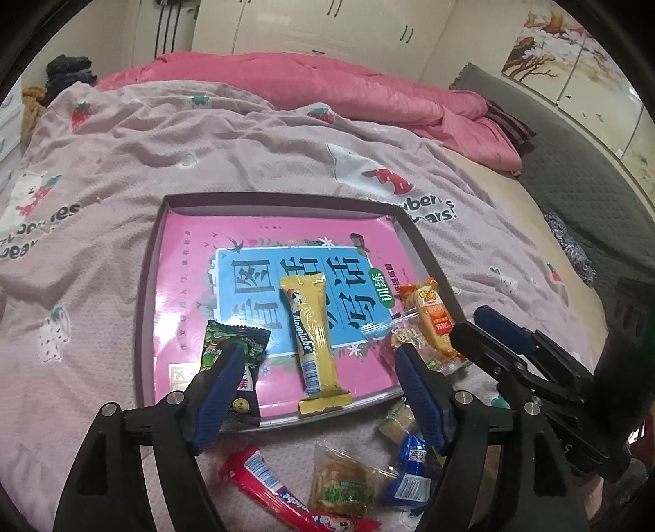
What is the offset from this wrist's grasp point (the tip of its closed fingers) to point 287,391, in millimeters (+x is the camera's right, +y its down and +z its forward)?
(-26, 50, 49)

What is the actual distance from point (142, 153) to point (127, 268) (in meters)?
0.196

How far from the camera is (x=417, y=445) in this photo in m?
0.150

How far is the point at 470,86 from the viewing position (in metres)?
1.267

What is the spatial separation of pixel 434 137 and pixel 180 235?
0.938m

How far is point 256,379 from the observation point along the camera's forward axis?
174 millimetres

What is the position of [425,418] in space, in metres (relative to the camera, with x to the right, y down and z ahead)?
(0.037, 0.050, 0.076)

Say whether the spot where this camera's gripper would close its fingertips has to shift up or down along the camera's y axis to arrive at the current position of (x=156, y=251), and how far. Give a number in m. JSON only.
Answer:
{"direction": "up", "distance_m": 0.061}

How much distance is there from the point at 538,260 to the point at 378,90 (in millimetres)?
673

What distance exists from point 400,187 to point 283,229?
21.8cm

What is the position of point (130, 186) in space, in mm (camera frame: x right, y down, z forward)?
(-245, -120, 238)

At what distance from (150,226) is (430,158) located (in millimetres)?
578

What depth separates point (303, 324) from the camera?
0.191 metres

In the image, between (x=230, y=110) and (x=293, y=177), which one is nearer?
(x=293, y=177)

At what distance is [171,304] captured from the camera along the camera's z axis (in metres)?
0.188

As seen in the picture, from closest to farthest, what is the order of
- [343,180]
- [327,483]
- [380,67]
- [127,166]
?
[327,483] → [127,166] → [343,180] → [380,67]

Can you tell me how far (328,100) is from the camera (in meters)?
0.534

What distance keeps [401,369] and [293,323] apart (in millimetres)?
125

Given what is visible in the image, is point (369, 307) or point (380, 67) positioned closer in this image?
point (369, 307)

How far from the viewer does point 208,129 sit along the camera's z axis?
0.336 metres

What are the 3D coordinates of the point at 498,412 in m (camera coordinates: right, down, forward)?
(0.062, 0.047, 0.064)

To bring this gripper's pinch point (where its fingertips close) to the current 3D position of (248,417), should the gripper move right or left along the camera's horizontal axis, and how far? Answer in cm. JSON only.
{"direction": "left", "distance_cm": 4.9}

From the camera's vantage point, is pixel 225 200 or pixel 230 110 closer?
pixel 225 200

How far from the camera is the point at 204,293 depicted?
20.5 centimetres

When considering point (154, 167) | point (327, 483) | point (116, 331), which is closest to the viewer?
point (327, 483)

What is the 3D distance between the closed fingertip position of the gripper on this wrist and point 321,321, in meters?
0.064

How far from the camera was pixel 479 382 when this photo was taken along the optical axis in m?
0.225
